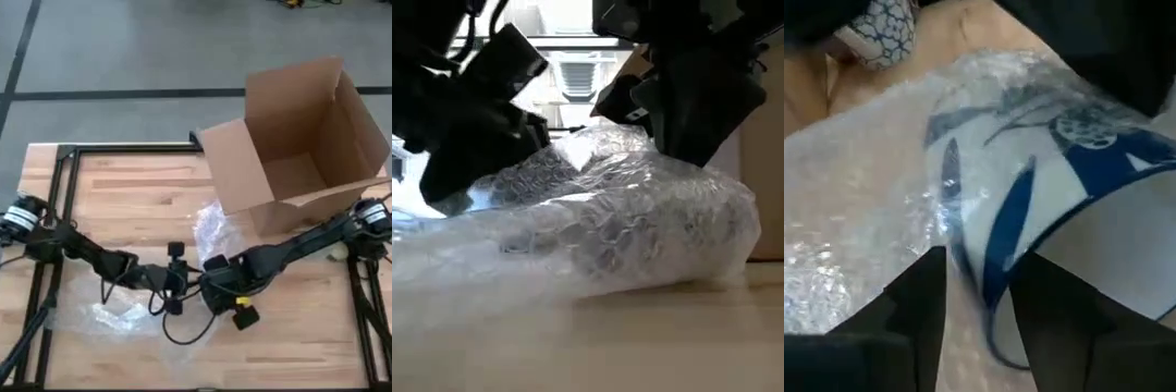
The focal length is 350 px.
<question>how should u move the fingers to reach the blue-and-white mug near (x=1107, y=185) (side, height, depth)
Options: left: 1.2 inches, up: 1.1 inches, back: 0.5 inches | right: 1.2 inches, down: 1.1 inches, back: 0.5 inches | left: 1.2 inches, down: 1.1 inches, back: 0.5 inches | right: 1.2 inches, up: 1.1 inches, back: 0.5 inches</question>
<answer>right: 1.2 inches, up: 1.1 inches, back: 0.5 inches</answer>
